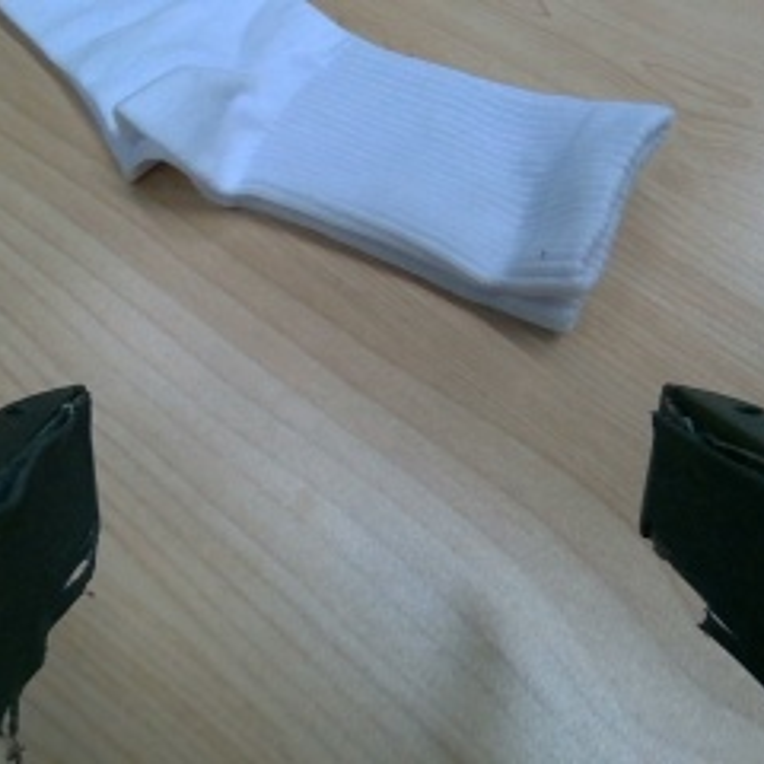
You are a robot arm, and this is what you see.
The breadth of the ribbed cuff is about 98 millimetres.
The ribbed cuff sits 198 millimetres from the camera.
